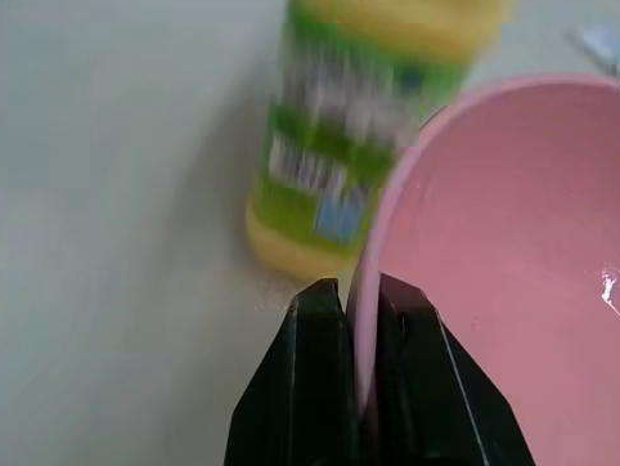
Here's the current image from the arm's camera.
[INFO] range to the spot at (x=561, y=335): 13.7 cm
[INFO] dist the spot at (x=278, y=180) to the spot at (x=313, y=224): 2.1 cm
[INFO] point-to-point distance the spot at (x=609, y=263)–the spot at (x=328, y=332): 11.3 cm
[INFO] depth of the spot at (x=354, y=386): 6.3 cm
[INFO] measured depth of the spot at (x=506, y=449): 5.9 cm
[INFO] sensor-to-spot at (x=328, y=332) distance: 6.8 cm
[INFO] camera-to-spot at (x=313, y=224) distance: 19.0 cm
